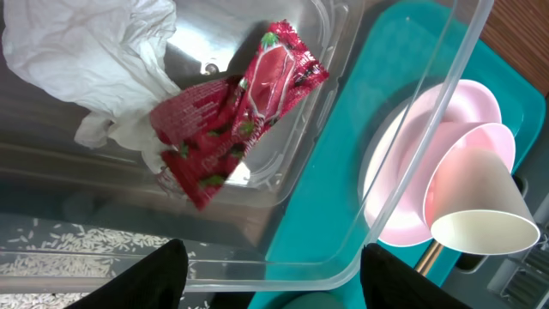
- Hand cam up/down from the gripper's centerline for the red snack wrapper @ (212, 121): Up.
- the red snack wrapper @ (212, 121) forward distance from tips along the approach axis: 0.084 m.
- gripper advance needed to reach the pink plate @ (473, 107): 0.215 m.
- range to the cup @ (481, 223) from gripper tips: 0.245 m.
- lateral correction for the pink plate @ (473, 107): Right.
- lateral correction for the red snack wrapper @ (212, 121): Left.
